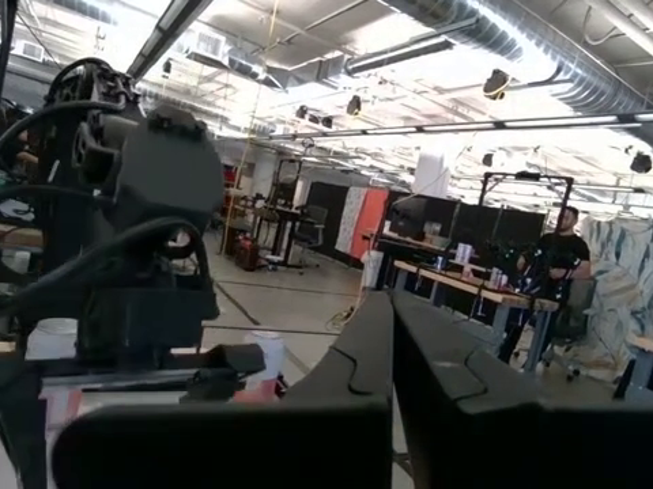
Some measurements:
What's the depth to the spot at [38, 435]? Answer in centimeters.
The spot at [38, 435] sits about 24.0 centimeters away.
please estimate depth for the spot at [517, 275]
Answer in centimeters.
It's about 351.4 centimeters away.
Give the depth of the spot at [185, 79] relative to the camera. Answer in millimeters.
Depth: 5163 millimeters.
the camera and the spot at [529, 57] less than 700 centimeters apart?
Yes.
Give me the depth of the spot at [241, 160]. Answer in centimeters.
Estimated at 542.9 centimeters.
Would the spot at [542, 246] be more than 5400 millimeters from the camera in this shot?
No.
